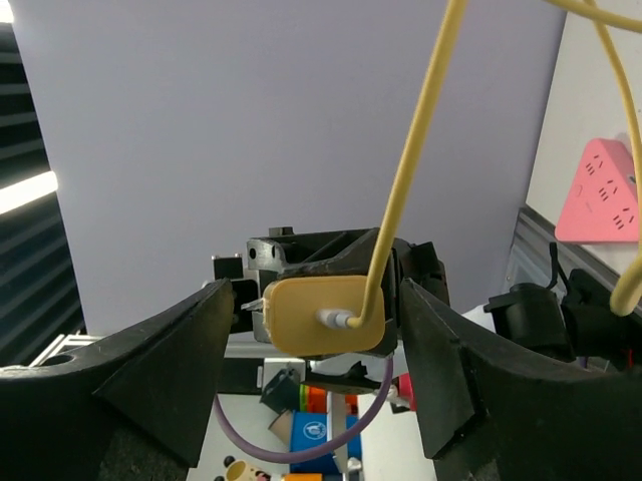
The distance between the lens and pixel <444, 201> is 719 millimeters.
The distance between the lens and pixel <248, 429> is 2906 millimeters.
The distance between the lens and pixel <367, 87> is 639 millimeters.
